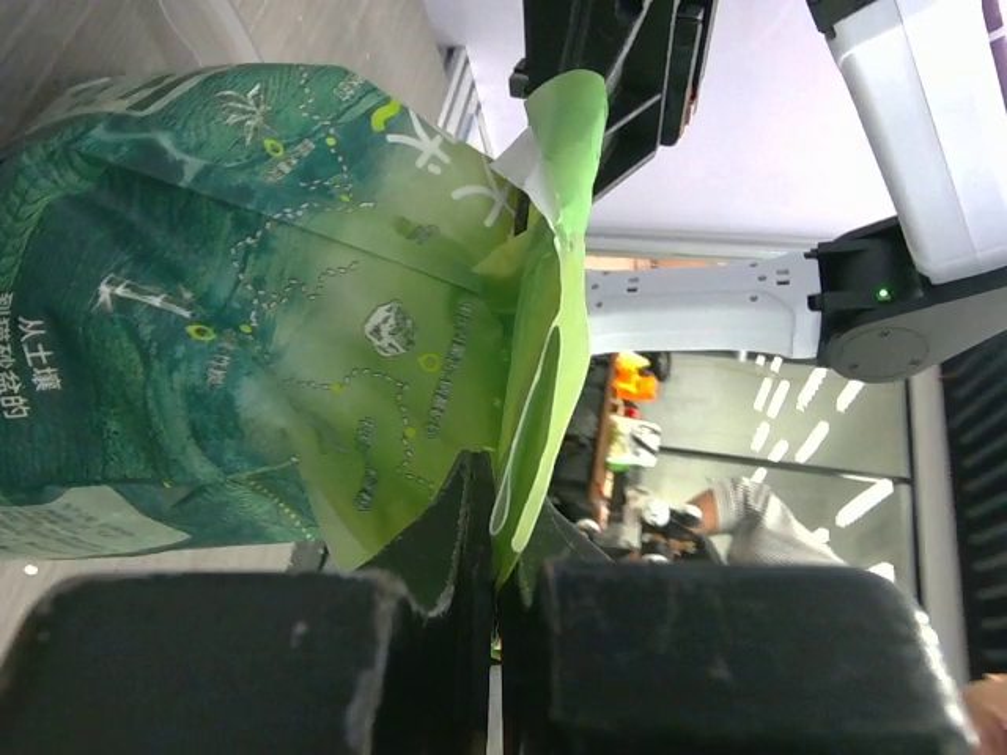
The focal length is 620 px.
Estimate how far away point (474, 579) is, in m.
0.073
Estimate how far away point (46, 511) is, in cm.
15.1
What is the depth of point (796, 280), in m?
0.425
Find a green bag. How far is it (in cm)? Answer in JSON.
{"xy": [274, 299], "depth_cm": 13.6}
